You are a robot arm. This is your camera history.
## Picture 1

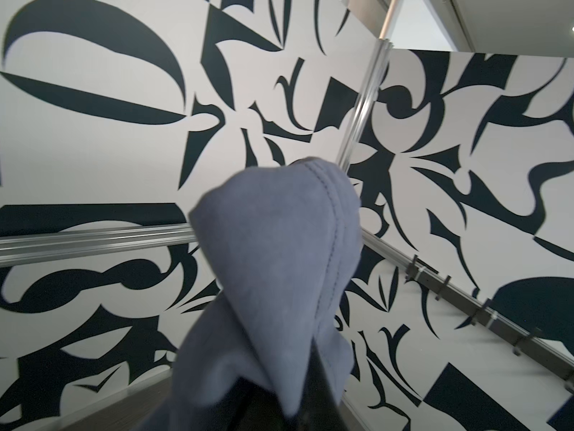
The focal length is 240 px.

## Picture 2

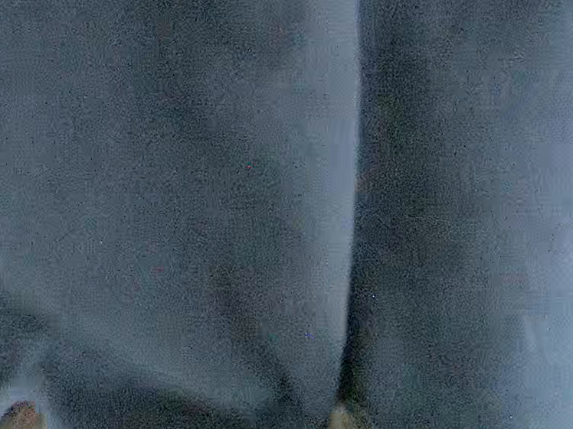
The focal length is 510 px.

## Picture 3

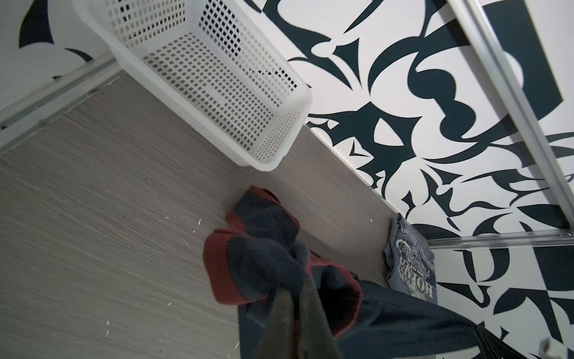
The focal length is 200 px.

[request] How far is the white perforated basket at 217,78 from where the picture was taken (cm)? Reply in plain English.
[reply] That's 47 centimetres.
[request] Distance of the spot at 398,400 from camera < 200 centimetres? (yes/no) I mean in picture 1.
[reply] yes
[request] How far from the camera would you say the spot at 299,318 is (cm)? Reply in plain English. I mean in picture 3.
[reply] It's 7 centimetres away.
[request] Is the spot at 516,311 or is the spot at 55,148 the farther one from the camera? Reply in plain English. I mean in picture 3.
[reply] My answer is the spot at 516,311.
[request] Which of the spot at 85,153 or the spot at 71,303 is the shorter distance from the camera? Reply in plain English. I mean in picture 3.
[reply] The spot at 71,303.
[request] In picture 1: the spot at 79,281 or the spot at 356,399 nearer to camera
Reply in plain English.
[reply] I'd say the spot at 79,281.
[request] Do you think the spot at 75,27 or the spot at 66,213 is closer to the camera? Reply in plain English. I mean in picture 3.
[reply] Should be the spot at 66,213.
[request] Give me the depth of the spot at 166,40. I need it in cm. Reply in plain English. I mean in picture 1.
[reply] 37 centimetres.
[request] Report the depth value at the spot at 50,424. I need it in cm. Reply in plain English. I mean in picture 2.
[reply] 10 centimetres from the camera.
